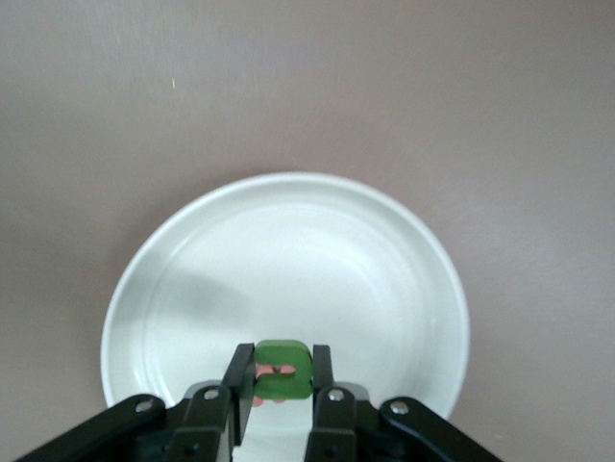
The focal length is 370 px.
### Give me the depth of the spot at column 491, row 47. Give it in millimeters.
218 mm

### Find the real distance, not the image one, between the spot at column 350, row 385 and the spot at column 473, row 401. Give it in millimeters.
143 mm

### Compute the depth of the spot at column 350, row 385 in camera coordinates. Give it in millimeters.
154 mm

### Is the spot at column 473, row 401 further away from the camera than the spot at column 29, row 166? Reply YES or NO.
YES

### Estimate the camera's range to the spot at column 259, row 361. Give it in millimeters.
148 mm

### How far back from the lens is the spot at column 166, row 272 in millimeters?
195 mm

